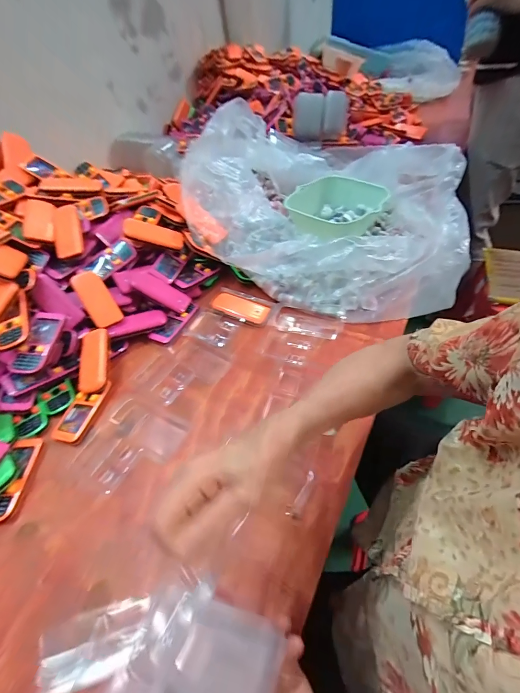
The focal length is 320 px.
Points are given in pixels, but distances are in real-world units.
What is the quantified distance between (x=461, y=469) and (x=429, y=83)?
5.402ft

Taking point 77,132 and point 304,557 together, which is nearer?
point 304,557

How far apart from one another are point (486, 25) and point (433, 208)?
1.938 ft

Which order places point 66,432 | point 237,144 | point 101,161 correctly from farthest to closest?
point 101,161, point 237,144, point 66,432

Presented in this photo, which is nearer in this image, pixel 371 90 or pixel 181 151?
pixel 181 151

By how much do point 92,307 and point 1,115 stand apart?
1013 mm

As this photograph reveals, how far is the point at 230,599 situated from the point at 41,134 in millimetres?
1434

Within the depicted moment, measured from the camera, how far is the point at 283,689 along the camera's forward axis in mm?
246

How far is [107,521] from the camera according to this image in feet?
1.23

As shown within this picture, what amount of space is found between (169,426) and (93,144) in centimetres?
114.8

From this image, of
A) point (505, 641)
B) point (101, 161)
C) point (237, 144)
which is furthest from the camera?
point (101, 161)

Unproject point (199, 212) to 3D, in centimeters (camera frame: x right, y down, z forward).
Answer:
(-11.6, -26.0, 61.4)

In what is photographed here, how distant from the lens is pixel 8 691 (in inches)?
11.57

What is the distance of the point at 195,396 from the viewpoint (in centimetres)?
47.9

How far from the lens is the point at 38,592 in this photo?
346mm

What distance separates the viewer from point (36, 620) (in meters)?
0.33

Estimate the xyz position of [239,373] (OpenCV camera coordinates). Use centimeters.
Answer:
(-3.2, 4.2, 50.4)

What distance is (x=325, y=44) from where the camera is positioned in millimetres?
1356

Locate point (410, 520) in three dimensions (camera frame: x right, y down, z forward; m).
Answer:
(0.186, 0.215, 0.392)

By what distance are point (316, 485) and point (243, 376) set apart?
7.55 inches

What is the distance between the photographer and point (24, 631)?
325 mm

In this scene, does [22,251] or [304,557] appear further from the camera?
[22,251]

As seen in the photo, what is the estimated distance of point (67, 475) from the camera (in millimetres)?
424
